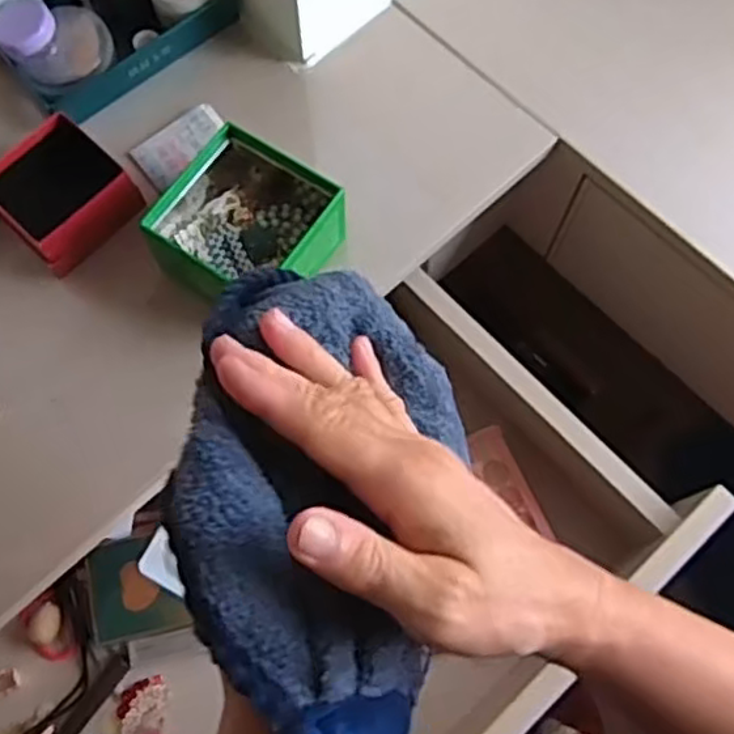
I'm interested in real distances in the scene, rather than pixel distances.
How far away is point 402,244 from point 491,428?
165mm

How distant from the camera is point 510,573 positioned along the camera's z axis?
11.06 inches

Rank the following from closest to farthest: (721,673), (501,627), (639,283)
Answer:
(501,627) → (721,673) → (639,283)

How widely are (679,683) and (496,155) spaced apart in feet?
1.487

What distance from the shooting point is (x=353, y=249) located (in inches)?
26.35

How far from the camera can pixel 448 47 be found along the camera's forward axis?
26.73 inches

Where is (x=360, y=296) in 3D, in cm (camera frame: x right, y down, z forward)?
(-0.3, -3.0, 33.9)

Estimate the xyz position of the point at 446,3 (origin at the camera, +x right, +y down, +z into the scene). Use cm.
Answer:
(6.7, -30.8, 67.9)

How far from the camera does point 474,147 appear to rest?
0.664 meters

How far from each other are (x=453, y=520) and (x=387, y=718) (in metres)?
0.097

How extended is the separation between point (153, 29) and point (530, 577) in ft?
1.874

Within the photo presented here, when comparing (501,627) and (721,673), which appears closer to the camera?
(501,627)

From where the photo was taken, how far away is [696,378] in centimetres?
76.7

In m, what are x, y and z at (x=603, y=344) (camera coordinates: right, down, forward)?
(0.312, -0.033, 1.108)

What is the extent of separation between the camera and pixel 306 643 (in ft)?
0.951

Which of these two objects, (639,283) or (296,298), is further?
(639,283)

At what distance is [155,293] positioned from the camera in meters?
0.602

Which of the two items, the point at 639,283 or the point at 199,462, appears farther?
the point at 639,283

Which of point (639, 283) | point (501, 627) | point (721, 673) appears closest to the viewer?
point (501, 627)

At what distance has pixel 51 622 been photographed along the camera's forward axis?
0.647m

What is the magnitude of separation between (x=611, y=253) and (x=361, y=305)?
44.7cm

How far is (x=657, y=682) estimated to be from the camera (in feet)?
0.998

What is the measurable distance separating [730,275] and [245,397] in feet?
1.502
